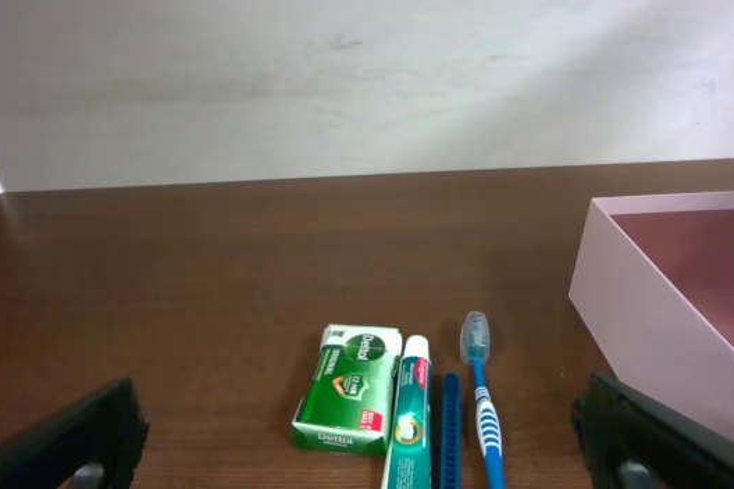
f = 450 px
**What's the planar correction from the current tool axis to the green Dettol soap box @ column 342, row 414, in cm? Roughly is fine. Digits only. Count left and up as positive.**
1, -14

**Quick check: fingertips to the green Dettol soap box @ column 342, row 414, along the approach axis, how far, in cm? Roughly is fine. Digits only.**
12

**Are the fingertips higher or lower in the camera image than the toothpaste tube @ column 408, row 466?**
Higher.

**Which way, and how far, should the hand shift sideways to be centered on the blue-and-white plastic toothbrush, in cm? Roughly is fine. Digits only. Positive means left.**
-8

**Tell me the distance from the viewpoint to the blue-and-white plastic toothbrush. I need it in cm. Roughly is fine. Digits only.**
33

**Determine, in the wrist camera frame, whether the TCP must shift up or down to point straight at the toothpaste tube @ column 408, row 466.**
down

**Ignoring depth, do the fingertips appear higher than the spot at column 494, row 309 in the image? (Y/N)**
N.

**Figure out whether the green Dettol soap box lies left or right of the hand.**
left

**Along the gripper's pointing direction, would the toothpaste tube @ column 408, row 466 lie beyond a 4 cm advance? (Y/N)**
Y.

